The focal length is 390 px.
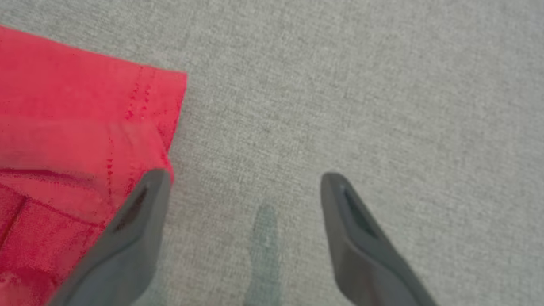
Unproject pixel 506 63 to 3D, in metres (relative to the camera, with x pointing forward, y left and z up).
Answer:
(0.214, -0.125, 0.048)

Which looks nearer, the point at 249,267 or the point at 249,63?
the point at 249,267

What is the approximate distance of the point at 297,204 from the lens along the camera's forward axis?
0.16 metres

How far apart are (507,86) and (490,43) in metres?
0.03

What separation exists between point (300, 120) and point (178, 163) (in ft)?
0.18

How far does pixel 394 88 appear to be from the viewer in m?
0.18

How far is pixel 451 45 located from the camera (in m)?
0.20

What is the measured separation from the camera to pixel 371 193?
0.547 feet

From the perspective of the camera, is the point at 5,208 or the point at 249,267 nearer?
the point at 5,208

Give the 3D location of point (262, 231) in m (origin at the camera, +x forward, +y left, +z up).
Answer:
(0.149, 0.004, -0.030)

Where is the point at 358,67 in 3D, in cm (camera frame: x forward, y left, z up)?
(18.2, -3.9, 3.9)

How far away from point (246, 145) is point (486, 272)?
0.12 m

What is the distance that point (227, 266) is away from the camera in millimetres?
143

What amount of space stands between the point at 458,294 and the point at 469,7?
15.2 centimetres

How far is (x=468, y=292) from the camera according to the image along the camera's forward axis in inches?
6.66

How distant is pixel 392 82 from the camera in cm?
18.6

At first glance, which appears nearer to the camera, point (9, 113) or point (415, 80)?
point (9, 113)

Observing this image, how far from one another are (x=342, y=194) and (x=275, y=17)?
10.9 cm

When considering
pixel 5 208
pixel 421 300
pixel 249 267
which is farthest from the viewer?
pixel 249 267

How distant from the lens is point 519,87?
0.695 ft

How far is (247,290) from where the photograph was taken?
0.14m

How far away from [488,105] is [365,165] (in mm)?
81

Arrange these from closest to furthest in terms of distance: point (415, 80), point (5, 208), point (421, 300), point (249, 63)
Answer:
point (421, 300)
point (5, 208)
point (249, 63)
point (415, 80)
